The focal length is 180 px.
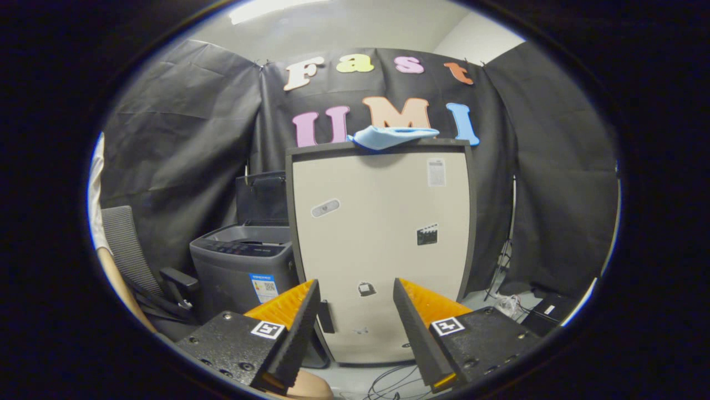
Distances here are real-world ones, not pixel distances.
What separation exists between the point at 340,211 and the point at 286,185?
0.383ft

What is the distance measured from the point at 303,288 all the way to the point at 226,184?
2.744ft

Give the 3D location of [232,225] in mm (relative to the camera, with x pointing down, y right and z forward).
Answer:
(87, -525, 618)

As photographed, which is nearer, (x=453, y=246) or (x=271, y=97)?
(x=453, y=246)

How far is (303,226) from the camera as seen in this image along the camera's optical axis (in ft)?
1.08

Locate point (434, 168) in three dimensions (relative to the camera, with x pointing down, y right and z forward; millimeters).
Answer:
(-83, 141, 312)

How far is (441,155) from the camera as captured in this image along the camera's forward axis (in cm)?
30.8

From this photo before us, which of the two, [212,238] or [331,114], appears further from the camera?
[331,114]

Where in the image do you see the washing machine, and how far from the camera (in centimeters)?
(242, 266), 34.0 centimeters

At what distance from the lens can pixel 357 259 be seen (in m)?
0.33

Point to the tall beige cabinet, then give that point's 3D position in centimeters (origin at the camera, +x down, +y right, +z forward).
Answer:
(383, 244), at (7.9, 4.4, 32.8)

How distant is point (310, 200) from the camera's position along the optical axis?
324 mm

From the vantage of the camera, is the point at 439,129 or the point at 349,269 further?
the point at 439,129

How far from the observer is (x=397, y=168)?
314 millimetres

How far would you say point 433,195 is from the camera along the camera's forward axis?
318 mm

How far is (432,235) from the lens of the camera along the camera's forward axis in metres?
0.33

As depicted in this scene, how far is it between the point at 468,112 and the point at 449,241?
906 mm

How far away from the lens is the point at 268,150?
829mm

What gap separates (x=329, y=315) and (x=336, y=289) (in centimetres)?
8.7
